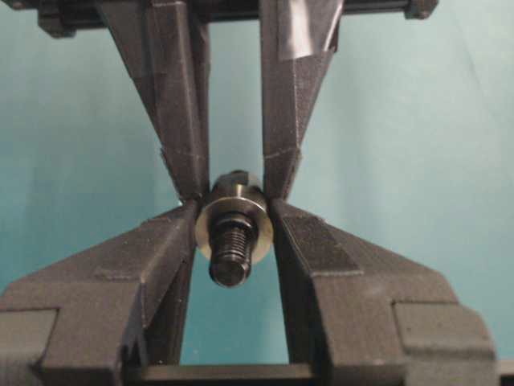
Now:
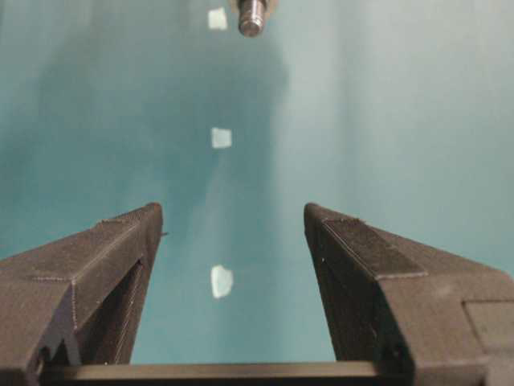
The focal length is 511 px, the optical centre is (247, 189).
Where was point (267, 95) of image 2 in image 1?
[256, 330]
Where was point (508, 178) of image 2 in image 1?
out of view
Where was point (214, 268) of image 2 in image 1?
out of view
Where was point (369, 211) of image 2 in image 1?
out of view
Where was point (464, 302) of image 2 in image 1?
on the gripper
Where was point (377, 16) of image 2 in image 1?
[405, 204]
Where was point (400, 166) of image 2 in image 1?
out of view
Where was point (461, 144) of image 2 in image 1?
out of view
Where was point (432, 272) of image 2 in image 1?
on the gripper
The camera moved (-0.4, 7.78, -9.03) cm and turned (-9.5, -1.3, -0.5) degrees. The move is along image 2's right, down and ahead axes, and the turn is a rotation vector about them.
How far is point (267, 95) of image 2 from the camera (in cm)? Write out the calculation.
Match in image 1: (256, 330)
Lens distortion: small
Without the rotation = (256, 330) rotated by (9.5, 1.3, 0.5) degrees = (266, 242)
Shift in y = 242 - 95 = 147 px
Pixels from centre = 242 - 189 = 53 px
Depth = (focal length × move down - pixels from centre × move ahead) / shift = (511 × 7.78 - 53 × (-9.03)) / 147 = (3975.58 - (-478.59)) / 147 = 4454.17 / 147 = 30.3 cm
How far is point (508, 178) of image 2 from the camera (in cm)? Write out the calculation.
Match in image 1: out of view, so can't triangulate
Depth by eye ≈ 29.1 cm
